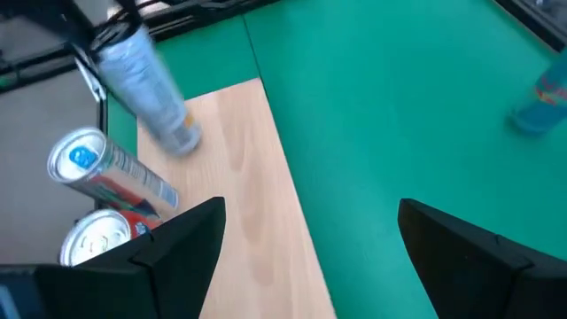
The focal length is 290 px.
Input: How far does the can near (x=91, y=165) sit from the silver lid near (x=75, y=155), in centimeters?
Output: 1.8 centimeters
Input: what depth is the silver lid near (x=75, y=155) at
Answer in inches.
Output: 9.6 inches
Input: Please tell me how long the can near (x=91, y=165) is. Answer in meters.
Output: 0.135 meters
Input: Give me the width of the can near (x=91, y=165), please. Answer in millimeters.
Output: 51 millimeters
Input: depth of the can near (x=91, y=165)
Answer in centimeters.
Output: 24.0 centimeters
